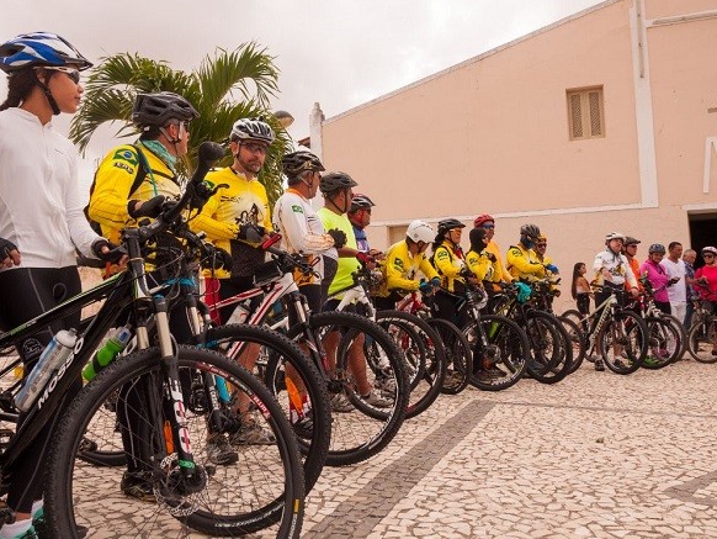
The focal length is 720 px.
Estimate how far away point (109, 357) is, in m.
2.670
